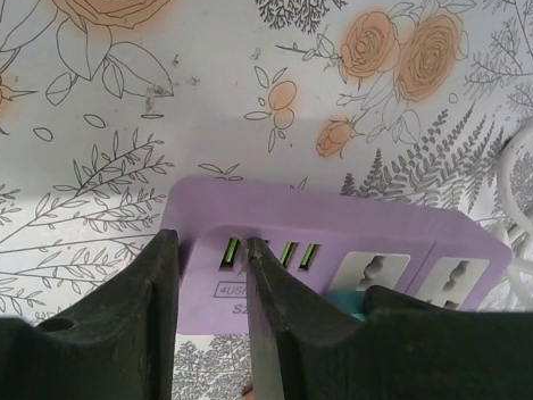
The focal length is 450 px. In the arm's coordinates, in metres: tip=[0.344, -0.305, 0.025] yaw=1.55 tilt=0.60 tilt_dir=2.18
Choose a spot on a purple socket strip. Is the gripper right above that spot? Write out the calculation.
Purple socket strip: at (431, 253)
Going straight down, the gripper lands at: (209, 242)
Offset right in the image ≈ 0.081 m
Offset up in the image ≈ -0.016 m
Image right, in the arm's axes = (cos(yaw), sin(yaw)) = (cos(1.55), sin(1.55)) = (0.021, 1.000)
Image up, in the arm's axes = (-sin(yaw), cos(yaw)) = (-1.000, 0.021)
Move = offset right × image right + offset up × image up = 0.081 × (0.021, 1.000) + (-0.016) × (-1.000, 0.021) = (0.018, 0.081) m
Target = tip + move = (0.344, -0.305) + (0.018, 0.081) = (0.362, -0.224) m
Distance to move = √(0.018² + 0.081²) = 0.083 m
Lined up (within 0.02 m)? 0.083 ≥ 0.02, so no
